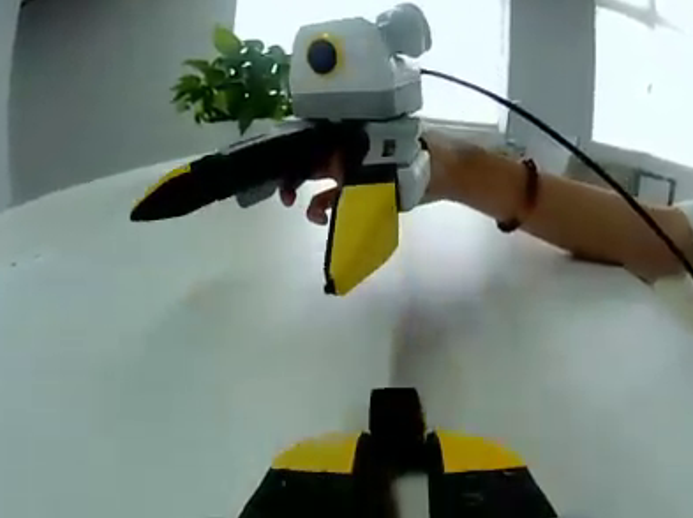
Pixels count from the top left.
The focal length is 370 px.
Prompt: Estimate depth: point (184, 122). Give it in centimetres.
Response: 217.0

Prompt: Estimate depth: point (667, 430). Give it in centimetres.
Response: 10.4

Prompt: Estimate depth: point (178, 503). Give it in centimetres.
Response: 9.6

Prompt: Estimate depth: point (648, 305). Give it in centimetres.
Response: 21.2

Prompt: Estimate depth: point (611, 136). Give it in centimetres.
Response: 183.1

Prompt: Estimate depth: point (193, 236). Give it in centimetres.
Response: 36.3

